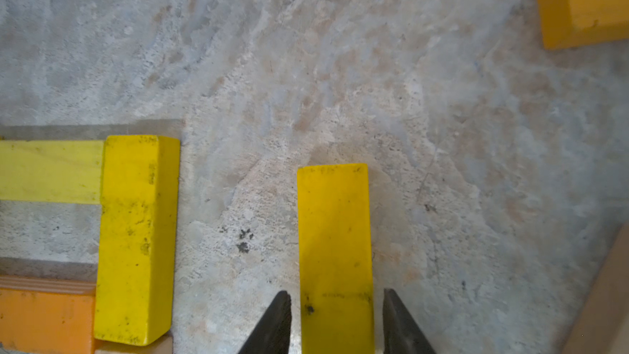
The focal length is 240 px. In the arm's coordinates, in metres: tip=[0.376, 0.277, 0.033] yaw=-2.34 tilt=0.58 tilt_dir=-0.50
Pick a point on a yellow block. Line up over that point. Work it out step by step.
Yellow block: pixel (337, 324)
Spot straight below the gripper: (334, 300)
Error right in the picture ≈ 0.001 m
Error up in the picture ≈ -0.007 m
Picture right, in the arm's axes = (cos(yaw), sin(yaw)) = (cos(-2.34), sin(-2.34)) = (-0.696, -0.718)
Picture up, in the arm's axes = (-sin(yaw), cos(yaw)) = (0.718, -0.696)
Move = error right × picture right + error up × picture up = 0.001 × (-0.696, -0.718) + (-0.007) × (0.718, -0.696) = (-0.006, 0.004) m
Target = tip + move = (0.376, 0.277) + (-0.006, 0.004) = (0.370, 0.281) m
Length of the move = √((-0.006)² + 0.004²) = 0.007 m
Lined up before the move (within 0.02 m)? 0.007 < 0.02, so yes
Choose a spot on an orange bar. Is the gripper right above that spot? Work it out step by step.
Orange bar: pixel (58, 335)
Spot straight below the gripper: (334, 300)
Error right in the picture ≈ -0.140 m
Error up in the picture ≈ -0.027 m
Picture right, in the arm's axes = (cos(yaw), sin(yaw)) = (cos(-2.34), sin(-2.34)) = (-0.696, -0.718)
Picture up, in the arm's axes = (-sin(yaw), cos(yaw)) = (0.718, -0.696)
Move = error right × picture right + error up × picture up = -0.140 × (-0.696, -0.718) + (-0.027) × (0.718, -0.696) = (0.078, 0.119) m
Target = tip + move = (0.376, 0.277) + (0.078, 0.119) = (0.454, 0.396) m
Length of the move = √(0.078² + 0.119²) = 0.142 m
Lined up (within 0.02 m)? 0.142 ≥ 0.02, so no
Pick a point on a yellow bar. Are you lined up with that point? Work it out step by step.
Yellow bar: pixel (141, 158)
Spot straight below the gripper: (334, 300)
Error right in the picture ≈ -0.095 m
Error up in the picture ≈ 0.055 m
Picture right, in the arm's axes = (cos(yaw), sin(yaw)) = (cos(-2.34), sin(-2.34)) = (-0.696, -0.718)
Picture up, in the arm's axes = (-sin(yaw), cos(yaw)) = (0.718, -0.696)
Move = error right × picture right + error up × picture up = -0.095 × (-0.696, -0.718) + 0.055 × (0.718, -0.696) = (0.106, 0.030) m
Target = tip + move = (0.376, 0.277) + (0.106, 0.030) = (0.482, 0.307) m
Length of the move = √(0.106² + 0.030²) = 0.110 m
Lined up (within 0.02 m)? 0.110 ≥ 0.02, so no
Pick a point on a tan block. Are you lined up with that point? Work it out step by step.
Tan block: pixel (154, 350)
Spot straight below the gripper: (334, 300)
Error right in the picture ≈ -0.087 m
Error up in the picture ≈ -0.030 m
Picture right, in the arm's axes = (cos(yaw), sin(yaw)) = (cos(-2.34), sin(-2.34)) = (-0.696, -0.718)
Picture up, in the arm's axes = (-sin(yaw), cos(yaw)) = (0.718, -0.696)
Move = error right × picture right + error up × picture up = -0.087 × (-0.696, -0.718) + (-0.030) × (0.718, -0.696) = (0.039, 0.083) m
Target = tip + move = (0.376, 0.277) + (0.039, 0.083) = (0.415, 0.360) m
Length of the move = √(0.039² + 0.083²) = 0.092 m
Lined up (within 0.02 m)? 0.092 ≥ 0.02, so no
